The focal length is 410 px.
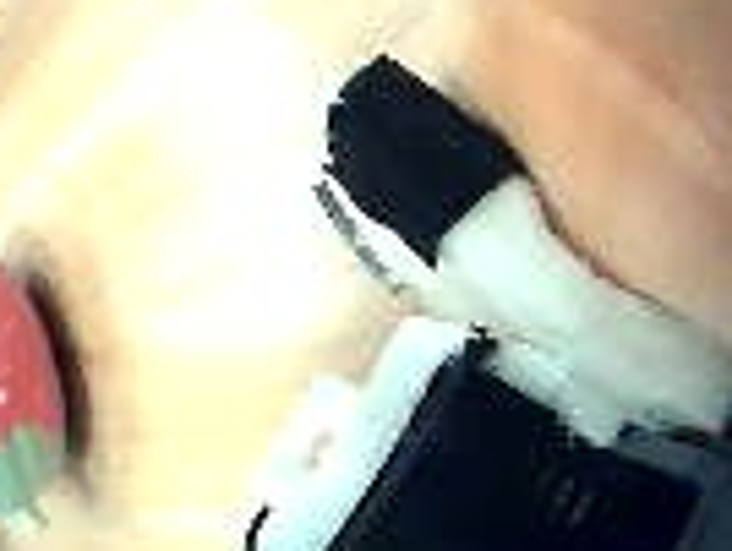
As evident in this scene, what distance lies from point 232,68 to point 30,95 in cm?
15.2

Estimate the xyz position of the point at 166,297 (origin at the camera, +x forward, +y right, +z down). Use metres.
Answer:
(0.126, -0.065, 0.008)

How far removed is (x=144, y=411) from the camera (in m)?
0.133

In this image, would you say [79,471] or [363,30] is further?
[79,471]

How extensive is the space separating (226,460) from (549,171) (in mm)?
120

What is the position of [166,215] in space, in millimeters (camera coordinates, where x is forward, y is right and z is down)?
(125, -65, -20)

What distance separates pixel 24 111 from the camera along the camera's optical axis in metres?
0.166

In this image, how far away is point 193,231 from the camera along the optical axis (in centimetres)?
12.0

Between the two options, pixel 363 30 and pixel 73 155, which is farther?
pixel 73 155

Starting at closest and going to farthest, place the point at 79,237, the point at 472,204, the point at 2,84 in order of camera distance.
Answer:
the point at 472,204
the point at 79,237
the point at 2,84

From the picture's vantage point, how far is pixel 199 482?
12.5cm

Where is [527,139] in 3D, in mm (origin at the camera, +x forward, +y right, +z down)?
(86, 36, -29)

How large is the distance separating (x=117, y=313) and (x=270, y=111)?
0.313 ft

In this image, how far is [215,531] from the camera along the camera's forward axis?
0.123 m

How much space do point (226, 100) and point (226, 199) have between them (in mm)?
31

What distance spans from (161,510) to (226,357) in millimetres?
78

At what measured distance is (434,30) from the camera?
0.091 meters

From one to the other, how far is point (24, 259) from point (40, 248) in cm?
2.2

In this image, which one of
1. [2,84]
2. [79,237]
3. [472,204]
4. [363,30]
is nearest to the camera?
[472,204]

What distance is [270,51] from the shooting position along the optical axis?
0.107 metres

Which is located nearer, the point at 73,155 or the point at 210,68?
the point at 210,68

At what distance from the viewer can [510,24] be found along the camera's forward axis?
0.085m

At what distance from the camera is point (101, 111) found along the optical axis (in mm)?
138
